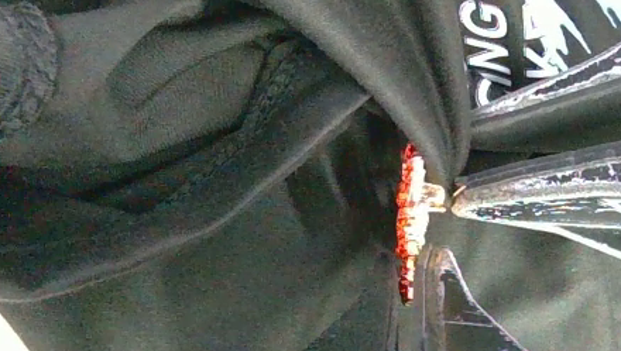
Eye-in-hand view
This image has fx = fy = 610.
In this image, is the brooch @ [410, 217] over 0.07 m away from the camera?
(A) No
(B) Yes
(B)
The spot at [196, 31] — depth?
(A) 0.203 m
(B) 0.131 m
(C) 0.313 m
(B)
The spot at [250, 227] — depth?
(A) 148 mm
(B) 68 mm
(A)
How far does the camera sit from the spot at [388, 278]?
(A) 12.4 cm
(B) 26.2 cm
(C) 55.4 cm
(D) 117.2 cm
(A)
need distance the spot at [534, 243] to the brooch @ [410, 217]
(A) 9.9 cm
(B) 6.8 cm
(B)
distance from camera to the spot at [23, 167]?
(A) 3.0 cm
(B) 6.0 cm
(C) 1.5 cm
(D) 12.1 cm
(D)
